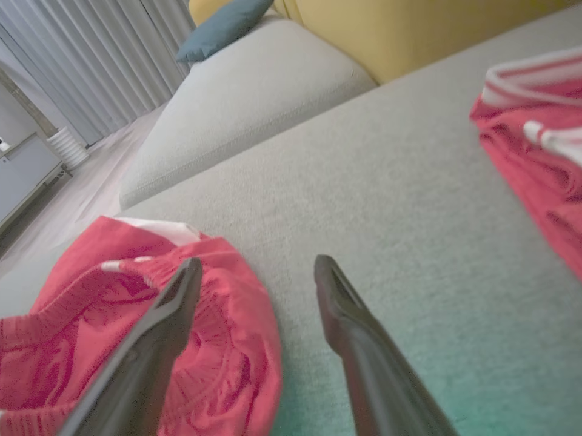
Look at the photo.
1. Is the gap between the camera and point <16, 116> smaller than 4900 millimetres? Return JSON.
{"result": true}
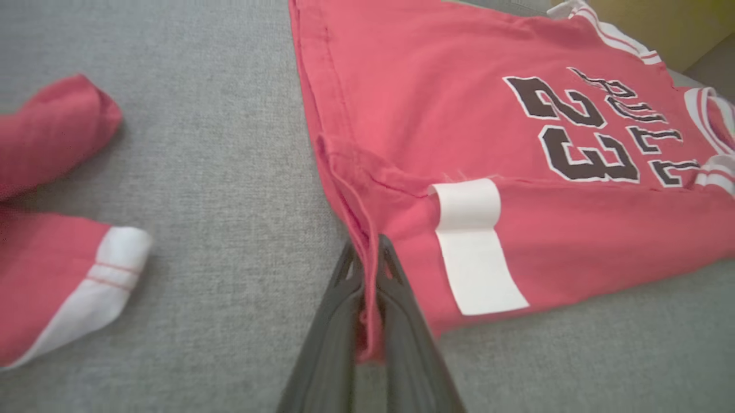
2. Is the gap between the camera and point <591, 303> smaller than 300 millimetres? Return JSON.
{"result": true}
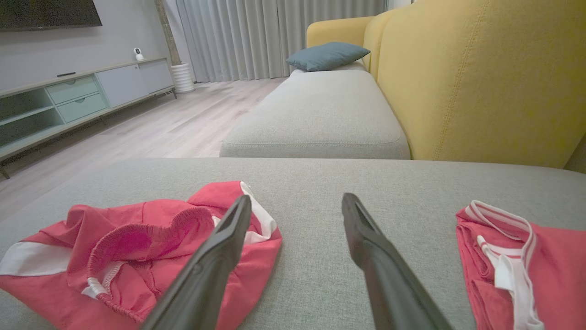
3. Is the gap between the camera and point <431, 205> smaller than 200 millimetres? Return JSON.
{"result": false}
